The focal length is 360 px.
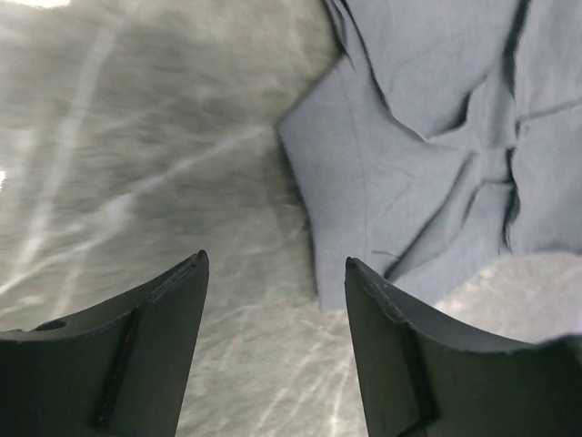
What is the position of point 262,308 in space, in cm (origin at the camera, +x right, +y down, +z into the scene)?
(-1.8, 5.7, 23.2)

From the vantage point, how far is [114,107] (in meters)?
0.146

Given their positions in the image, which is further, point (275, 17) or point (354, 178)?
point (354, 178)

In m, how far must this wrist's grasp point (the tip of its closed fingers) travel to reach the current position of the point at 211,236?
0.057

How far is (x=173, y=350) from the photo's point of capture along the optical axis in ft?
0.354

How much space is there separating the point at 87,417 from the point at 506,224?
0.349 metres

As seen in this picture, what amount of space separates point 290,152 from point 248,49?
0.056 metres

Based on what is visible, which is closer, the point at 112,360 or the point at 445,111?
the point at 112,360

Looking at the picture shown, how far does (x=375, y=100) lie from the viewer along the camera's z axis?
0.205 metres

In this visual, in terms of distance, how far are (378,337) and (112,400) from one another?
64mm

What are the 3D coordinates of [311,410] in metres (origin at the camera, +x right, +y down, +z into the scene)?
(0.019, 0.165, 0.308)

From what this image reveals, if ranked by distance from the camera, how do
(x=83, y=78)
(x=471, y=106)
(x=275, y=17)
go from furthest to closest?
1. (x=471, y=106)
2. (x=275, y=17)
3. (x=83, y=78)

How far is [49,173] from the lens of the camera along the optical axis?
5.68 inches

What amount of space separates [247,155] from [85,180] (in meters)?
0.075

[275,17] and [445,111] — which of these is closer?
[275,17]

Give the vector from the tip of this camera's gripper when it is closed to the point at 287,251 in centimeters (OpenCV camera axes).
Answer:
(0.5, 0.2, 7.4)

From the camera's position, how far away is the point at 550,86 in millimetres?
252

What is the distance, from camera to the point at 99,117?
0.477 ft

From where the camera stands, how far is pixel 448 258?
0.289 m

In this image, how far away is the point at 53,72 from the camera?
132 mm

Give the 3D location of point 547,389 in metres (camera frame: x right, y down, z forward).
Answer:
(0.027, 0.018, 0.037)

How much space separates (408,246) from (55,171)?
220 millimetres

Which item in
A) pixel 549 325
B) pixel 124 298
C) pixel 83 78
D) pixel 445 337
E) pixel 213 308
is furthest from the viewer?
pixel 549 325

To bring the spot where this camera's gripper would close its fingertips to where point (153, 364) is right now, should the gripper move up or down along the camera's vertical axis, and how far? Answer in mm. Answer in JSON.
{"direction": "down", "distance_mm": 20}

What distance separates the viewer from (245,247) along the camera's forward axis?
0.677ft

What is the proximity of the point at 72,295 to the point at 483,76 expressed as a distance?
10.70 inches

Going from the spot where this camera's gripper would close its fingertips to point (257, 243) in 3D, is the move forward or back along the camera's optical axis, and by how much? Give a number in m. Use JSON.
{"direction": "forward", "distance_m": 0.060}
